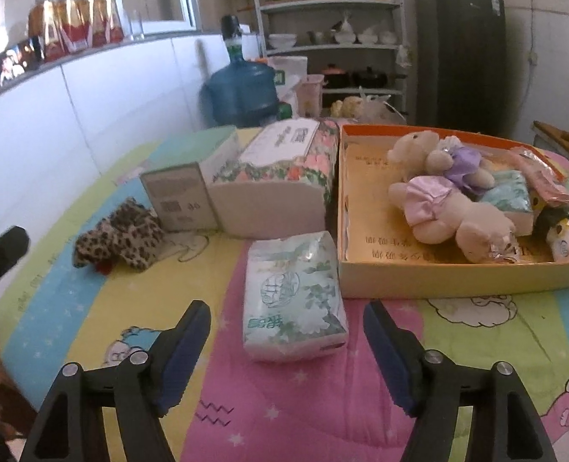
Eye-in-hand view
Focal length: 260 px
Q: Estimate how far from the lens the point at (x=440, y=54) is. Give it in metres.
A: Looks like 1.155 metres.
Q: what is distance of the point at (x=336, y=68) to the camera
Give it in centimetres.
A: It's about 166.2 centimetres away.
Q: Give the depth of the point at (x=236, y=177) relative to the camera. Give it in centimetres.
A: Somewhere near 17.7 centimetres.
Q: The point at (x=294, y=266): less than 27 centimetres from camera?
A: yes
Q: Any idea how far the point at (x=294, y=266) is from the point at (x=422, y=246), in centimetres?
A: ~10.1 centimetres
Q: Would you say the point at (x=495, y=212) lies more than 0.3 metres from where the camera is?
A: no
